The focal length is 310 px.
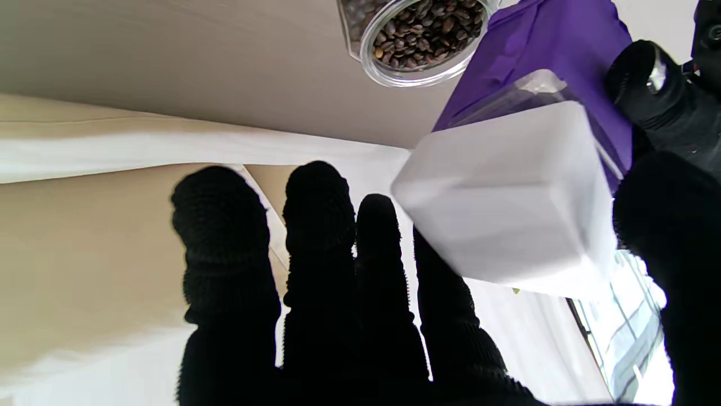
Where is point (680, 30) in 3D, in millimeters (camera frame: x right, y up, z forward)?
(543, 295, 520)

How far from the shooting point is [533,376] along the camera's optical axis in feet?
2.089

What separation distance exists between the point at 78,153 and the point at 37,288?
0.500 ft

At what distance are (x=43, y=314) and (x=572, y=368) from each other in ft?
3.121

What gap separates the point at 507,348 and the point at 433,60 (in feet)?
2.038

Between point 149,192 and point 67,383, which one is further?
point 149,192

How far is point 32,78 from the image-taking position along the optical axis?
31.9 cm

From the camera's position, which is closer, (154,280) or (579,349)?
(154,280)

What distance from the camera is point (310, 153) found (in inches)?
21.38

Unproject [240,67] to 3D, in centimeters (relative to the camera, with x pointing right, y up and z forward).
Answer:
(-15.5, 16.2, 37.4)

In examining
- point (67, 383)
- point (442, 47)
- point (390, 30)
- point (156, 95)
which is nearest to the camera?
point (390, 30)

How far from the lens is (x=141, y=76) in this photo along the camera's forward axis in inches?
13.89

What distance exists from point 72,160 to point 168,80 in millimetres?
138

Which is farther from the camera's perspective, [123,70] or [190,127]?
[190,127]

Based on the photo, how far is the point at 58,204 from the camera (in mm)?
320

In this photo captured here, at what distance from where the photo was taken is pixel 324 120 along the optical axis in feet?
1.732

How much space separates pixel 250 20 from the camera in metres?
0.316

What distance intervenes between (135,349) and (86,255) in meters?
0.109

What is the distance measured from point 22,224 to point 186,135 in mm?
192

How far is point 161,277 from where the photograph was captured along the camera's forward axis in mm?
341

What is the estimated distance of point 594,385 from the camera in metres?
0.746

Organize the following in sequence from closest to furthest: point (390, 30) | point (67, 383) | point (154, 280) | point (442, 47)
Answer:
point (390, 30)
point (442, 47)
point (67, 383)
point (154, 280)

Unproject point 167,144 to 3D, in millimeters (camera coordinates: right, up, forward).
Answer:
(-265, 74, 403)
